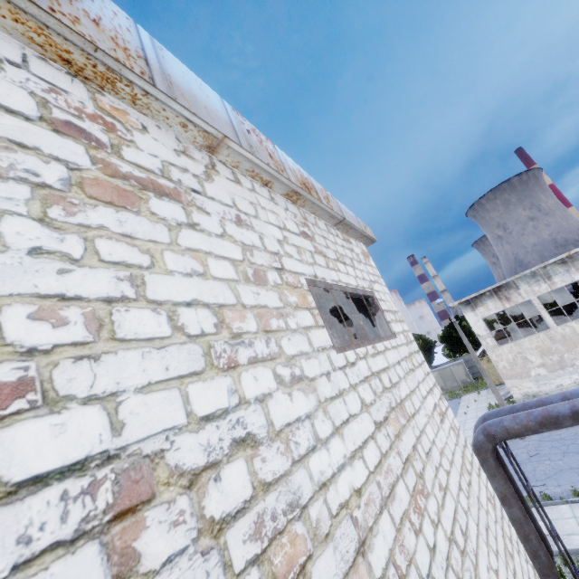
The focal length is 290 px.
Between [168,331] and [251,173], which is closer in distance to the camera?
[168,331]

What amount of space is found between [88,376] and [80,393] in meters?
0.08

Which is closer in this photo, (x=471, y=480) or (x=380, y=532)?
(x=380, y=532)

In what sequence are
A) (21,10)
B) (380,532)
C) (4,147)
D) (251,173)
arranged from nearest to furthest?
(4,147) < (21,10) < (380,532) < (251,173)

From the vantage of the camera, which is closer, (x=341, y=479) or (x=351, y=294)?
(x=341, y=479)

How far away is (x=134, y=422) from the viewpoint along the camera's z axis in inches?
55.9

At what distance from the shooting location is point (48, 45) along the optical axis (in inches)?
81.9

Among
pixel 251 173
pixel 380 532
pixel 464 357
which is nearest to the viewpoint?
pixel 380 532

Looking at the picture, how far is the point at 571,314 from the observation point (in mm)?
35000

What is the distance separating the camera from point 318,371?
9.68 ft

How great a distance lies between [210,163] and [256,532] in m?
3.35

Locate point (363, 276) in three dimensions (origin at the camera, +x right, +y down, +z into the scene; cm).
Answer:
(156, -28, 611)

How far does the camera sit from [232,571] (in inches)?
56.6

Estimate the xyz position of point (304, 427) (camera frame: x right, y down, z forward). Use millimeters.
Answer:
(122, 1128, 2367)

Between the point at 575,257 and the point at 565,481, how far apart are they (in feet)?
54.2

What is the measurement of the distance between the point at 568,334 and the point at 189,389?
29466 millimetres

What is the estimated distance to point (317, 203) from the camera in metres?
5.17

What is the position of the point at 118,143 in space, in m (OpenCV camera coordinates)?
(-1.35, -1.16, 2.29)

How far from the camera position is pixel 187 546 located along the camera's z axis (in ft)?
4.40

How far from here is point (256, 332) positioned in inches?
97.7

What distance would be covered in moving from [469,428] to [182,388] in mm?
30613

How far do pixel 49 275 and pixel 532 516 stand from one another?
12880mm

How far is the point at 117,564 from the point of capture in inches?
44.6
